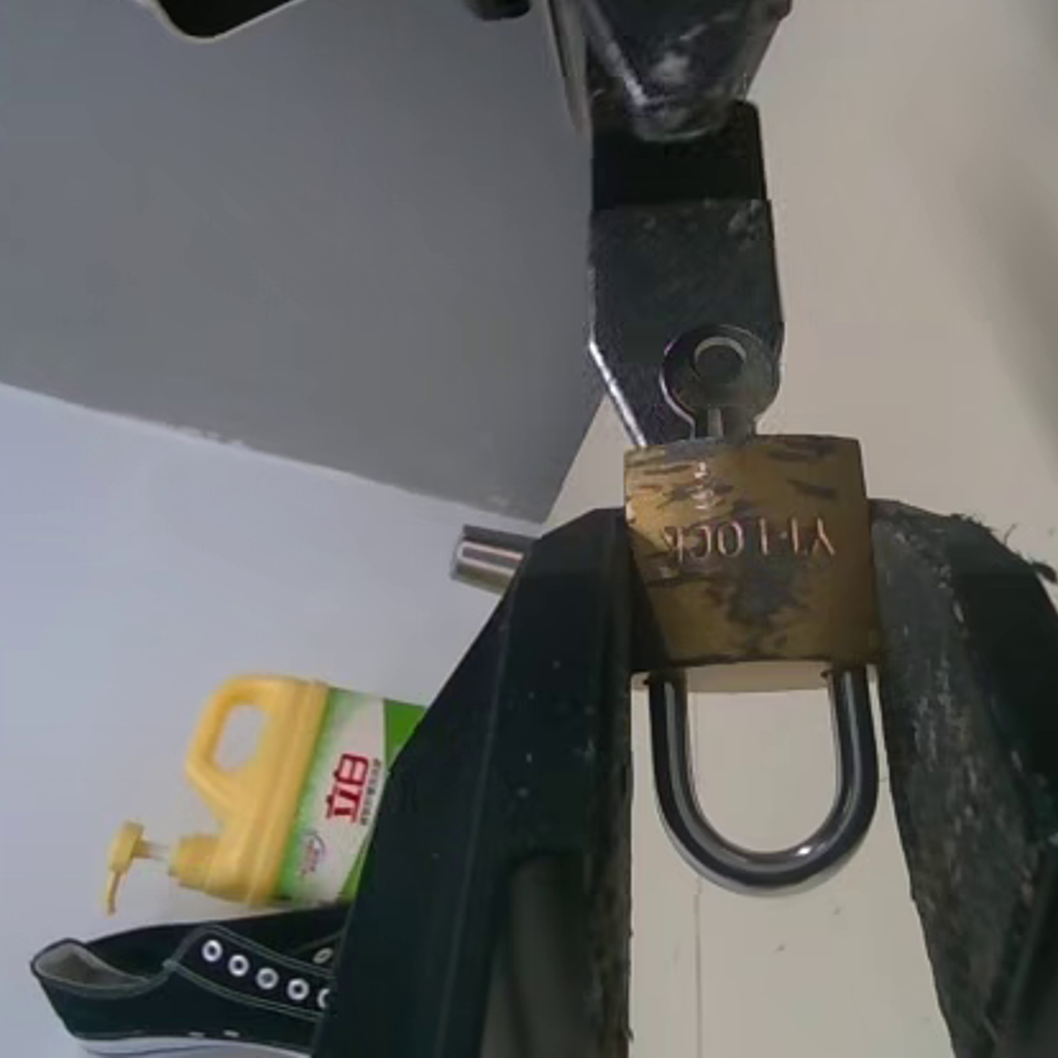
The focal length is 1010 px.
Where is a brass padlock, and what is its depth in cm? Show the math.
Location: (747, 527)
Edges: (745, 437), (757, 661)
Size in pixels = sqrt((757 - 745)**2 + (661 - 437)**2) = 224 px
Physical size ~ 2.1 cm
Distance from the camera = focal length * physical size / size in pixels = 1010 * 2.1 / 224 = 9.5 cm
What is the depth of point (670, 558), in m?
0.09
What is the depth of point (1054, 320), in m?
0.23
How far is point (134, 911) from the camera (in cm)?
58.1
